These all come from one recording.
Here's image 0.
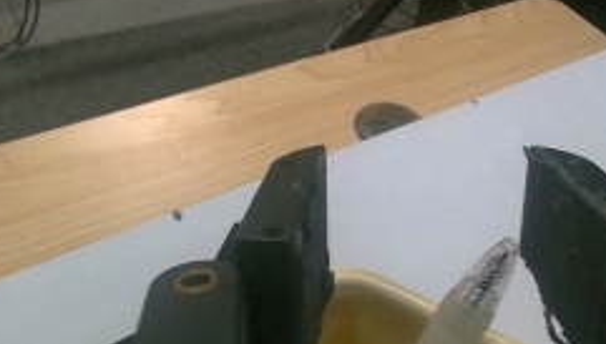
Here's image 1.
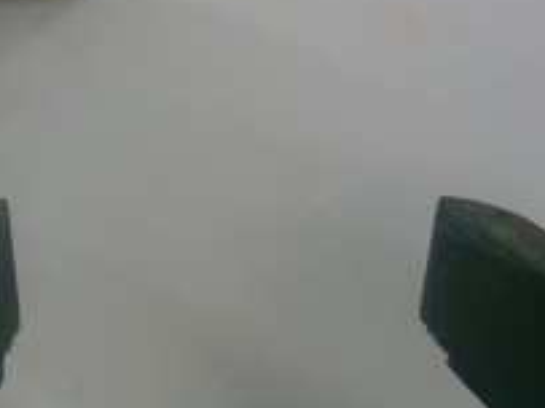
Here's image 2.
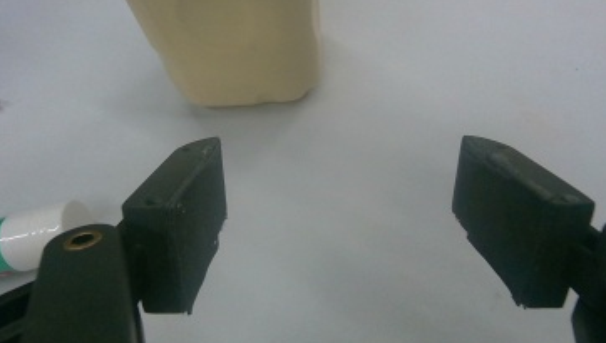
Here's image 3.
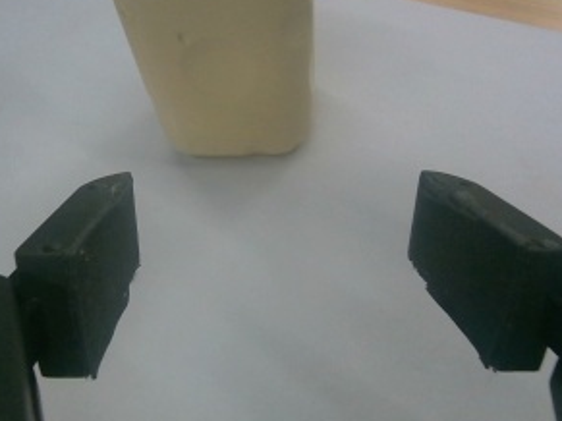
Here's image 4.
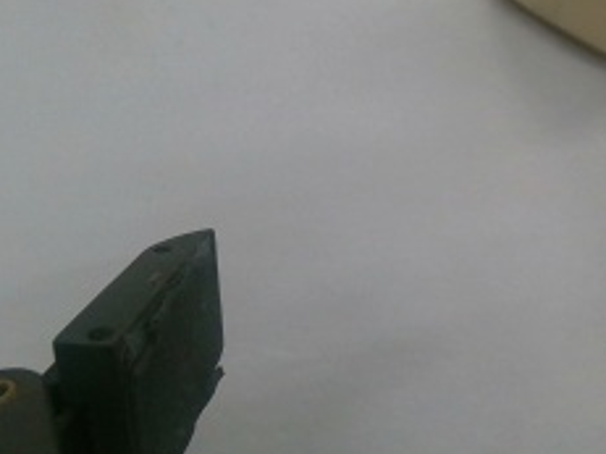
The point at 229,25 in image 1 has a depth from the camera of 22 cm.
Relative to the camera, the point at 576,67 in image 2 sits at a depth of 20 cm.
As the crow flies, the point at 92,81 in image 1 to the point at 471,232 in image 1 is 15 cm.
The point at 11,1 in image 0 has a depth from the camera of 151 cm.
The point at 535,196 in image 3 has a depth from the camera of 21 cm.
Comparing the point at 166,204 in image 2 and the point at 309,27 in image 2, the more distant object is the point at 309,27 in image 2.
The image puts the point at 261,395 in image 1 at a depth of 14 cm.
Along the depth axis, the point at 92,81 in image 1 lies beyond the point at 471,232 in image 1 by 10 cm.
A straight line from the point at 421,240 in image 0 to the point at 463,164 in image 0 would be 6 cm long.
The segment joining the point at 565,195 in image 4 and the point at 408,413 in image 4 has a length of 9 cm.
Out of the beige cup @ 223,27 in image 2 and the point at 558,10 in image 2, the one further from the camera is the point at 558,10 in image 2.
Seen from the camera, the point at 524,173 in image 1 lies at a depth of 19 cm.
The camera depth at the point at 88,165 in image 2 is 20 cm.
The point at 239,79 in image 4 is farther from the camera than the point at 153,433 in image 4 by 12 cm.
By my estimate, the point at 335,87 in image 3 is 27 cm from the camera.
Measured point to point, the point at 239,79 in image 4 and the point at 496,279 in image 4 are 11 cm apart.
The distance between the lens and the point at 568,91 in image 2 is 19 cm.
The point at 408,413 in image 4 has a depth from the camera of 13 cm.
